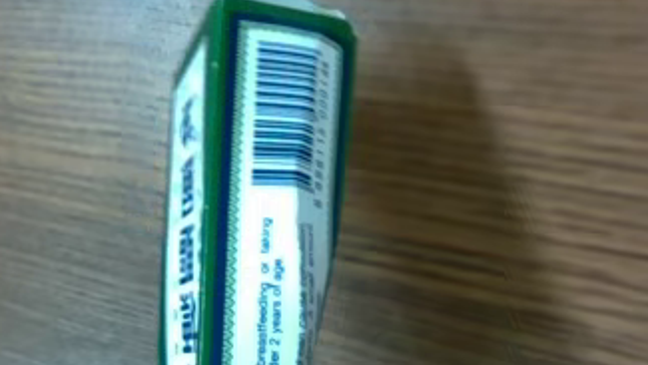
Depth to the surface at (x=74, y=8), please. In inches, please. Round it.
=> 6 in.
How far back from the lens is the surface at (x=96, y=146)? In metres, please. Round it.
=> 0.16 m.
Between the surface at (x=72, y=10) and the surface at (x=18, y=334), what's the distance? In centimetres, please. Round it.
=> 9 cm.
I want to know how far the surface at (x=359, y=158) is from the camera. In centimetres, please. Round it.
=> 14 cm.
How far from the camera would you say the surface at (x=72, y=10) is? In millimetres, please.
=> 160 mm.
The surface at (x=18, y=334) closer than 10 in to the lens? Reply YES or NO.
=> YES.
